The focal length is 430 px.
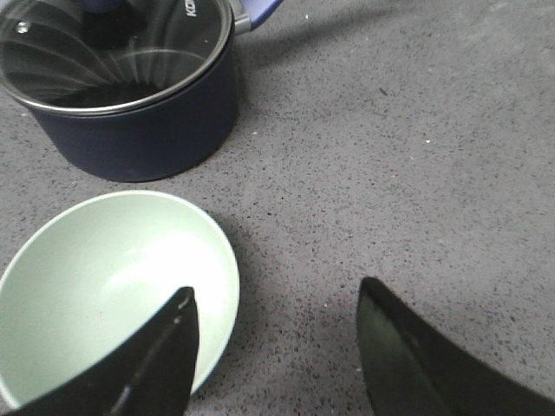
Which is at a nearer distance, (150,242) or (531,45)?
(150,242)

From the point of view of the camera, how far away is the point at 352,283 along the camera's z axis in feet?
0.97

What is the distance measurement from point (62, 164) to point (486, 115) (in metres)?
0.36

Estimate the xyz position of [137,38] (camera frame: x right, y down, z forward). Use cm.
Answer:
(-9.3, -10.8, 29.1)

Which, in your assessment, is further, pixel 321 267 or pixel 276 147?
pixel 276 147

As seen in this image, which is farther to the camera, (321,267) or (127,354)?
(321,267)

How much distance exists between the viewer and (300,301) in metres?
0.29

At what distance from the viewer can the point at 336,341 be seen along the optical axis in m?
0.28

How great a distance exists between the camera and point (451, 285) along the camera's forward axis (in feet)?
0.96

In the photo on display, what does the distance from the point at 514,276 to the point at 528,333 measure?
3.8cm

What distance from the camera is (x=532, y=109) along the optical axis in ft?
1.23

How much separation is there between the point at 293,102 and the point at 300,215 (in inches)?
4.50

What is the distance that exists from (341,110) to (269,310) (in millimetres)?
187

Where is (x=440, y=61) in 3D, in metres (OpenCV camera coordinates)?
(0.157, -0.129, 0.406)

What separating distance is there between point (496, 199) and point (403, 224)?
7.6 centimetres

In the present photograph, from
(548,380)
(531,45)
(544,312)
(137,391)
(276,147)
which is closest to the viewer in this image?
(137,391)

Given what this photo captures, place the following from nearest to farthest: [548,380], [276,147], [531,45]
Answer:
[548,380], [276,147], [531,45]

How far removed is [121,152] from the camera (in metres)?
0.30

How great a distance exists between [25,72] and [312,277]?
231mm

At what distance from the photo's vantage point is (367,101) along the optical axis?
38.0 centimetres

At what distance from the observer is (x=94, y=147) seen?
294 millimetres

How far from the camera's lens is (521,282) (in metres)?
0.29

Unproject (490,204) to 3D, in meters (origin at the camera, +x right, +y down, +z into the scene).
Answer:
(0.163, 0.005, 0.326)
